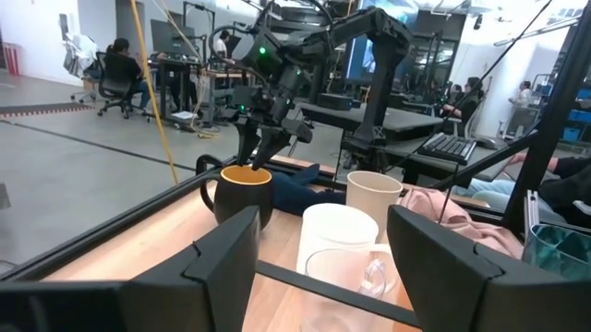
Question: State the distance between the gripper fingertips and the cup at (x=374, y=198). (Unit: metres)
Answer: 0.322 meters

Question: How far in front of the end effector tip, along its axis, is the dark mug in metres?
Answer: 0.348 meters

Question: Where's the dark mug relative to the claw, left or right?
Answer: left

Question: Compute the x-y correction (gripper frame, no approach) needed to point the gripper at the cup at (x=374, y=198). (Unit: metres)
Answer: 0.095 meters right; 0.126 meters down

